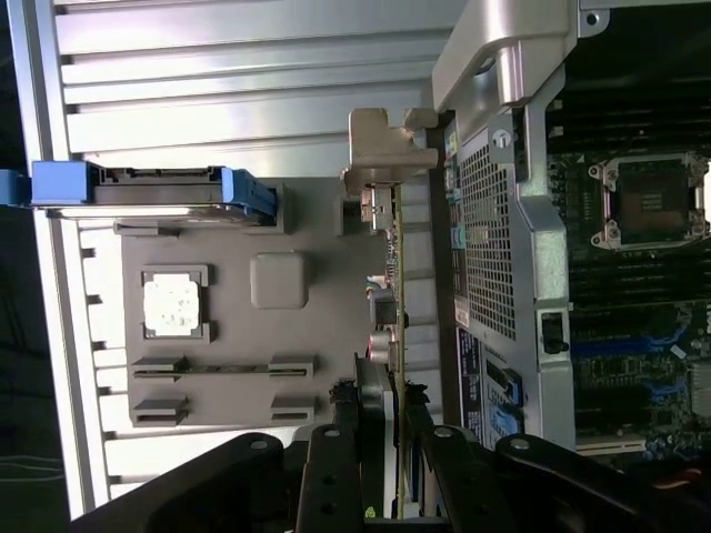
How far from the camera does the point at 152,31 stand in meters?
0.359

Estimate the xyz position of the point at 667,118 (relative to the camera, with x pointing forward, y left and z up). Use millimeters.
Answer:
(347, -251, 124)

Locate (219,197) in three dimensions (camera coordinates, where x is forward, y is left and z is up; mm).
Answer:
(213, 66, 37)

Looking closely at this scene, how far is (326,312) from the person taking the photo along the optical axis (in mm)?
369

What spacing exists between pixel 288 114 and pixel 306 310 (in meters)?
0.164

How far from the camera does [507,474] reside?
100 millimetres

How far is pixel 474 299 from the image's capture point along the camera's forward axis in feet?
1.001

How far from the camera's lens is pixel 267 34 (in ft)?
1.177

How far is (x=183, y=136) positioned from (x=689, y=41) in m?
0.359

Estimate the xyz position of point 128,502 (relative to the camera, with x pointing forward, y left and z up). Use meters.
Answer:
(0.079, 0.041, -0.042)

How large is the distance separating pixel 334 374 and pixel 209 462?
0.930 ft

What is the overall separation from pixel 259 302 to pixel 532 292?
0.443 feet

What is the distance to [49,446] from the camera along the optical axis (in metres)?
1.233

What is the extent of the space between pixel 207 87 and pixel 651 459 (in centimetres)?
48.3

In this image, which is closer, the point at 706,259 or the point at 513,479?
the point at 513,479

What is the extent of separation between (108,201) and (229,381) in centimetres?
20.1

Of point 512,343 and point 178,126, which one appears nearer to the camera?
point 512,343

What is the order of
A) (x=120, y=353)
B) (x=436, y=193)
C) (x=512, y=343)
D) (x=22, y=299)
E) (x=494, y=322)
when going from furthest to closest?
(x=22, y=299), (x=120, y=353), (x=436, y=193), (x=494, y=322), (x=512, y=343)

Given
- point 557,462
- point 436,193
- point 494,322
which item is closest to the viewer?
point 557,462

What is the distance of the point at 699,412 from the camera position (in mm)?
363

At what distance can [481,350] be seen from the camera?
0.359m

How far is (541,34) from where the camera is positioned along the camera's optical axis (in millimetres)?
198

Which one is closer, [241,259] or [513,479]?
[513,479]
